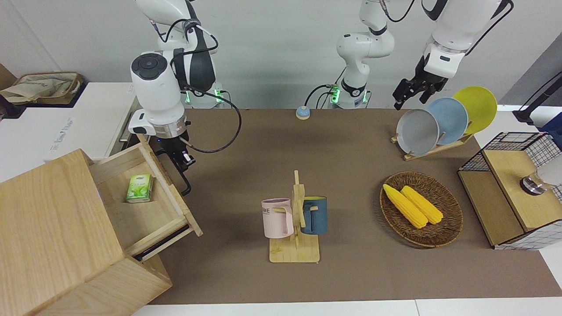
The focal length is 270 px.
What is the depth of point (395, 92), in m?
0.736
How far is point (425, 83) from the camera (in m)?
0.718
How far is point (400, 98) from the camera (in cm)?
72.9
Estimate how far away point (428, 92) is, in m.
0.778
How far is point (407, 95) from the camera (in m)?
0.736
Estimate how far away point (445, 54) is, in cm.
60.7
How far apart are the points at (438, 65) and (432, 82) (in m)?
0.089
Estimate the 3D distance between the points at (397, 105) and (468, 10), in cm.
27.8
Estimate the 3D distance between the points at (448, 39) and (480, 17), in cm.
6.4
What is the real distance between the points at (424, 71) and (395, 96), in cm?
9.2
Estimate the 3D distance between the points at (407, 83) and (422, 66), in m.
0.051
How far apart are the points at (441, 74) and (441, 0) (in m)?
0.155
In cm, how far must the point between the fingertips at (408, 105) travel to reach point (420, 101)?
4.3
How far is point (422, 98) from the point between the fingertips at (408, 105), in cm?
4.5
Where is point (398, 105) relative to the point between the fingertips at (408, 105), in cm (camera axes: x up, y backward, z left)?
-0.9, 3.1, 4.6
